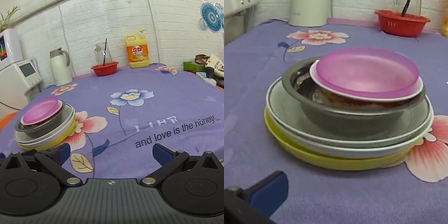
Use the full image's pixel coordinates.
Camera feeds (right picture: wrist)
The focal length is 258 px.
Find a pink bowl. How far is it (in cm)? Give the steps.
Position in the image: (366, 76)
Endpoints: (310, 67), (422, 81)
Apparent size = √((422 - 310)² + (81 - 67)²) = 113 px
Actual size ≈ 10.8 cm
Depth = focal length · actual size / apparent size = 258 · 10.8 / 113 = 24.7 cm
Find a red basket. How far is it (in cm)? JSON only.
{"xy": [402, 21], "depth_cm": 71.8}
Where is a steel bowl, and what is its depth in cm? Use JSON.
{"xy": [345, 120], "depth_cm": 20.8}
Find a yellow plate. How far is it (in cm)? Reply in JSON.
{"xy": [332, 158], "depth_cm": 20.4}
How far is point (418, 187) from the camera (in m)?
0.209
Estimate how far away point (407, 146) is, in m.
0.216
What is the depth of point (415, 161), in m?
0.243
